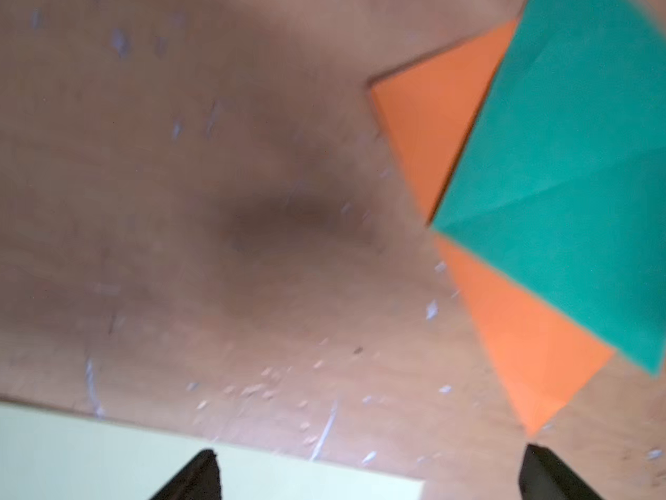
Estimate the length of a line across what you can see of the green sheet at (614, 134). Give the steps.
Real span ≈ 18.6 cm
Edge pixels: (544, 298), (659, 32)
Span in the image = √((659 - 544)² + (298 - 32)²) = 290 px
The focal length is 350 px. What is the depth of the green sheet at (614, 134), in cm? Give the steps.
Distance from the camera = focal length · real span / span in the image = 350 · 18.6 / 290 = 22.4 cm
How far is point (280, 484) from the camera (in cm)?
15.7
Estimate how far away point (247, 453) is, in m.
0.152
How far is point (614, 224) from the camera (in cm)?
21.9
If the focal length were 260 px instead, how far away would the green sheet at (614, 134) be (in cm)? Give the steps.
Distance from the camera = focal length · real span / span in the image = 260 · 18.6 / 290 = 16.7 cm
